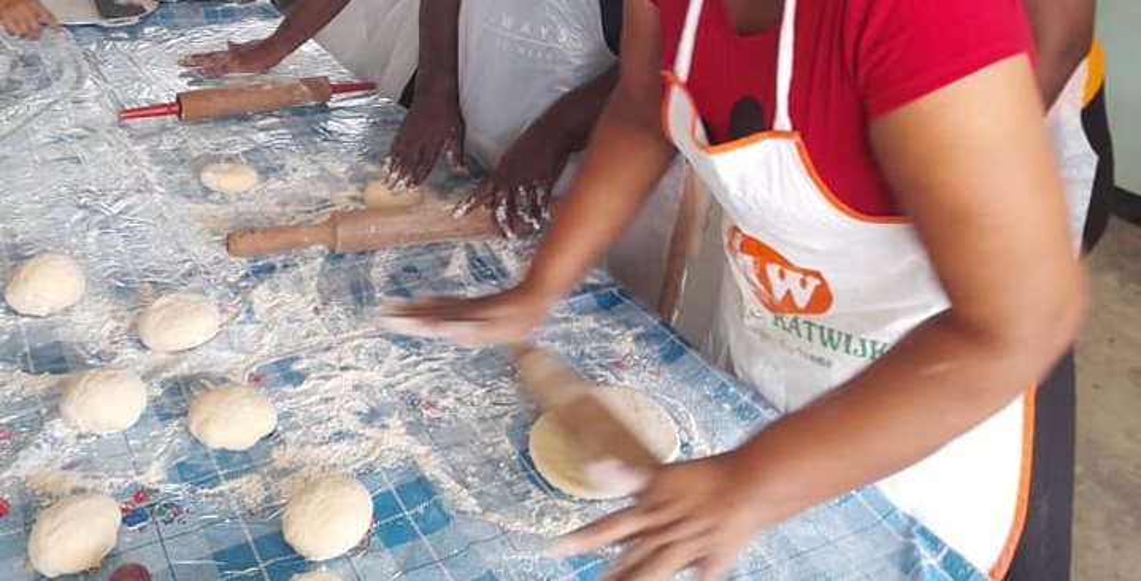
Say which is more distant from the camera: the raw dough near (x=572, y=459) or the wooden rolling pin near (x=368, y=230). Answer in a sentence.
From the camera's viewpoint, the farther of the raw dough near (x=572, y=459) and the wooden rolling pin near (x=368, y=230) is the wooden rolling pin.
Of the surface at (x=492, y=107) and the surface at (x=648, y=156), which sits deeper in the scene? Answer in a sentence.
As for the surface at (x=492, y=107) and the surface at (x=648, y=156), the farther away is the surface at (x=492, y=107).
From the camera's point of view, which is nearer: the surface at (x=591, y=80) or the surface at (x=465, y=396)? Answer in a sentence.
Of the surface at (x=591, y=80) and the surface at (x=465, y=396), the shallower in depth is the surface at (x=465, y=396).
Estimate, in the real 3D scene, the distance from the surface at (x=492, y=107) to the surface at (x=465, y=396). Answer in a sentence.
Between the surface at (x=492, y=107) and the surface at (x=465, y=396), the distance is 0.64 m.
